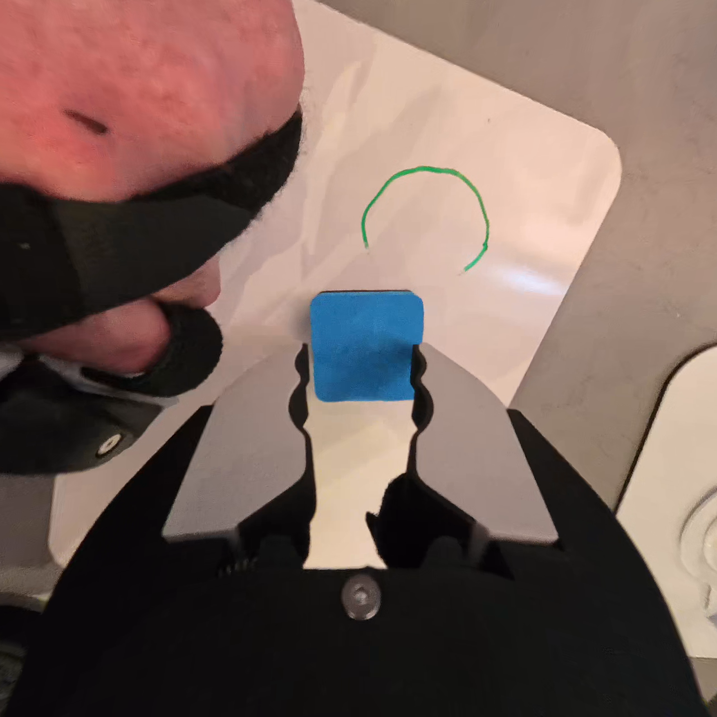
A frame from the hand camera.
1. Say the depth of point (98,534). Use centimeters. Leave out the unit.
6.0
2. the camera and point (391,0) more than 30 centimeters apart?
no
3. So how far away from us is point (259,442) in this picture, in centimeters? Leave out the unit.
8.0
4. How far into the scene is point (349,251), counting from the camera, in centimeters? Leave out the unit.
16.0
